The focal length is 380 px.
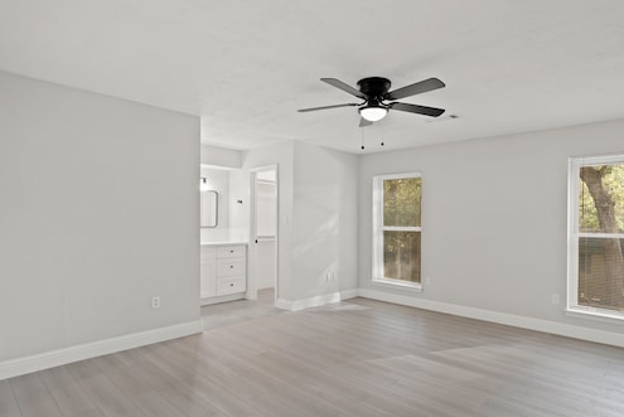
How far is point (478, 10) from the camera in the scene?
2094 millimetres

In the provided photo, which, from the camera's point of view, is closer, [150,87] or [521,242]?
[150,87]

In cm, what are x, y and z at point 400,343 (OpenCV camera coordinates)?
(95, 145, 394)

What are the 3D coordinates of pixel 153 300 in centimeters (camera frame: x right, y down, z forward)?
(-167, 97, 397)

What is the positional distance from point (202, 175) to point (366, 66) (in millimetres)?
4551

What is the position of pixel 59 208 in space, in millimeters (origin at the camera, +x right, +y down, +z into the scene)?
(-2230, 7, 3408)

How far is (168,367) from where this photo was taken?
10.8 feet

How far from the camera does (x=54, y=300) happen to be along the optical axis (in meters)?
3.35

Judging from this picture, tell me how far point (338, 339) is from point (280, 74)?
2754mm

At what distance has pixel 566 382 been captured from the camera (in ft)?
9.63

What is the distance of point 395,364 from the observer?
10.9ft

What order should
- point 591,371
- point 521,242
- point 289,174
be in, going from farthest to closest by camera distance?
point 289,174
point 521,242
point 591,371

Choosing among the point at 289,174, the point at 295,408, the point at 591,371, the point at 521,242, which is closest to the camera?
the point at 295,408

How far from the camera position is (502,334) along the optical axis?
4.26 meters

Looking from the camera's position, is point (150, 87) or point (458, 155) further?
point (458, 155)

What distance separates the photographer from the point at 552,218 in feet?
14.5

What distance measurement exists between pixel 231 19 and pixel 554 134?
4.02 meters

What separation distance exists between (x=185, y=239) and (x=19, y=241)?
1475 millimetres

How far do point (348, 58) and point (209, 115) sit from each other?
212cm

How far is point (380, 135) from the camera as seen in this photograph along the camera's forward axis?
16.6 ft

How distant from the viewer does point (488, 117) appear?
4.11 metres

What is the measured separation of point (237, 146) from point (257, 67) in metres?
3.16

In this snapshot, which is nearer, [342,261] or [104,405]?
[104,405]
